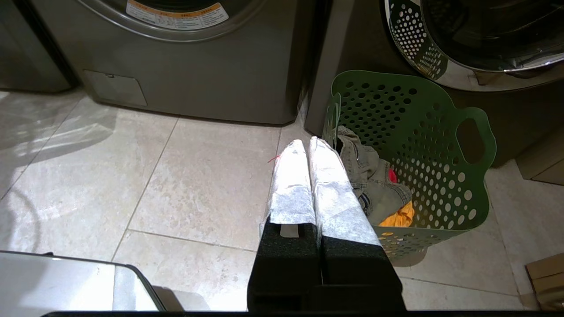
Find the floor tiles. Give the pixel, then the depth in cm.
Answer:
(198,175), 83.9 cm

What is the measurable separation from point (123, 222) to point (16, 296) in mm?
336

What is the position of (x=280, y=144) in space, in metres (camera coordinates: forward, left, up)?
(0.934, 0.013, 0.051)

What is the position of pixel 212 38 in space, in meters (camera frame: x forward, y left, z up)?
(0.698, 0.177, 0.301)

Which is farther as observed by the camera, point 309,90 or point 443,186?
point 309,90

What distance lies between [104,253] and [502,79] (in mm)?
1025

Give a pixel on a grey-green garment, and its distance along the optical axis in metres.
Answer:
[370,175], 0.744 metres

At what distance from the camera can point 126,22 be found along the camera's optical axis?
694 millimetres

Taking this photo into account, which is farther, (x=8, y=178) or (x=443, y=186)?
(x=8, y=178)

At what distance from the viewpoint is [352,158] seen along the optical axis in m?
0.639

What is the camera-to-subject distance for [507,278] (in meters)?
0.754

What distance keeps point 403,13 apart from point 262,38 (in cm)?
32.0

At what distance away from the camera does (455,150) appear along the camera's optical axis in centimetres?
59.7

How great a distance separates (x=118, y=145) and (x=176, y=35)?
1.294 ft

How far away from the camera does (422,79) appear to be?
0.673m

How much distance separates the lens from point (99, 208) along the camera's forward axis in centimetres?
75.4

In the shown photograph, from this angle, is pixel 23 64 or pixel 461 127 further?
pixel 23 64

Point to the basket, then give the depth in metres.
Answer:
(441, 185), 0.628 metres

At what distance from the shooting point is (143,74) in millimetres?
807

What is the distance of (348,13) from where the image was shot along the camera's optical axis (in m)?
0.598
